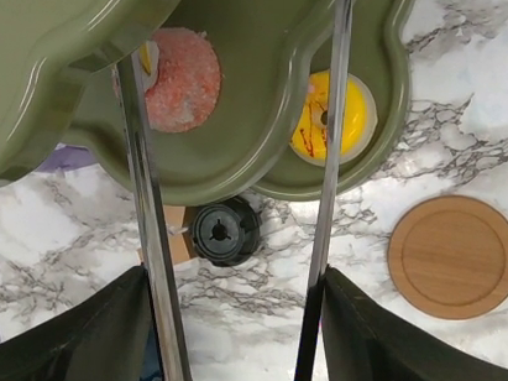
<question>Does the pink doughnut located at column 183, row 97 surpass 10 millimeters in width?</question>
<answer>Yes</answer>
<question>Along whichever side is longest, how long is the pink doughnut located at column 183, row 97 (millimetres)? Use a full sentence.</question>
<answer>Taking its longest dimension, the pink doughnut located at column 183, row 97 measures about 52 millimeters.</answer>
